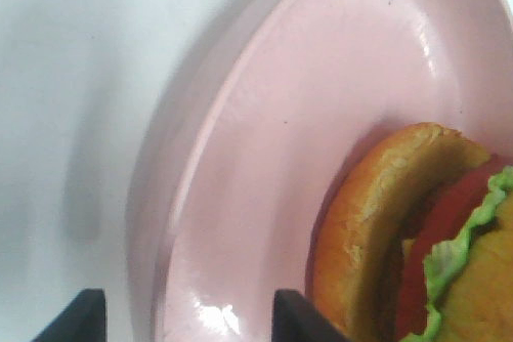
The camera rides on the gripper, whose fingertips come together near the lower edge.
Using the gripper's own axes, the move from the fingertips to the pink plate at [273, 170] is 0.030 m to the right, 0.015 m up and 0.069 m forward.
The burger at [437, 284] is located 0.085 m from the end effector's fingertips.
